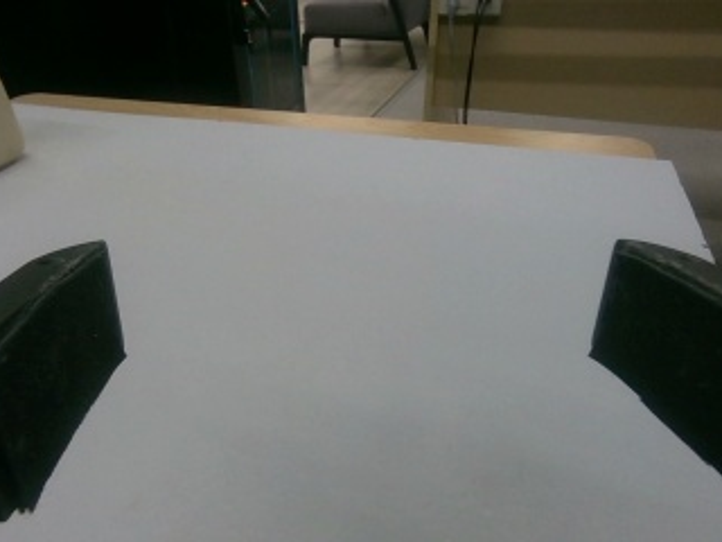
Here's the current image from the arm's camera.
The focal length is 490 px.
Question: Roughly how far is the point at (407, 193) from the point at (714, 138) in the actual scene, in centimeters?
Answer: 233.2 centimeters

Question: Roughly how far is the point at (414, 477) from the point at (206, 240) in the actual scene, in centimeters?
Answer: 20.1 centimeters

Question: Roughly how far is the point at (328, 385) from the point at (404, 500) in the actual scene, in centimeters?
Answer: 5.9 centimeters

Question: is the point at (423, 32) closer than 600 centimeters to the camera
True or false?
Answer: true

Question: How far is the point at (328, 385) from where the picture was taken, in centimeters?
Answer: Close to 21.2 centimeters.

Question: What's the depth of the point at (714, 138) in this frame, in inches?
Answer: The depth is 84.1 inches.

